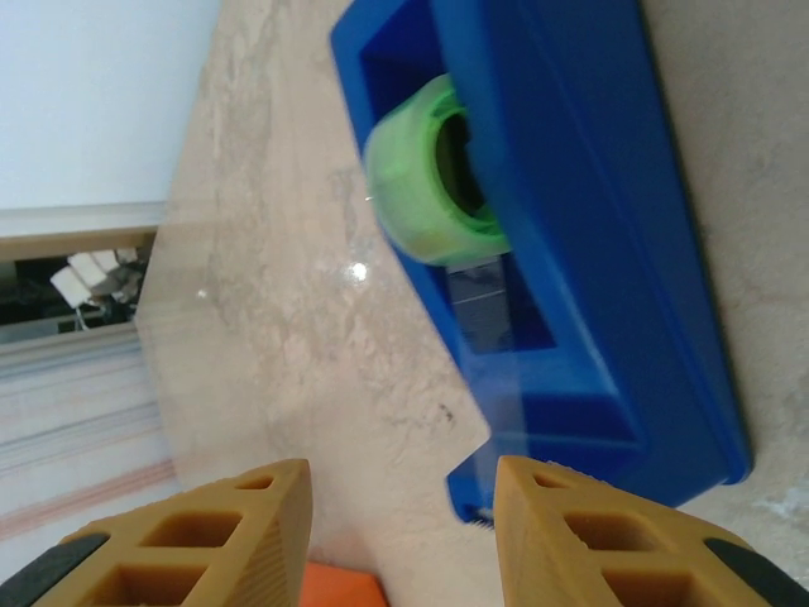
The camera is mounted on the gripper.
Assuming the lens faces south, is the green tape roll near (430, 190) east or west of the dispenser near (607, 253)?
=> east
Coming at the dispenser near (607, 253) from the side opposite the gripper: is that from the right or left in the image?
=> right
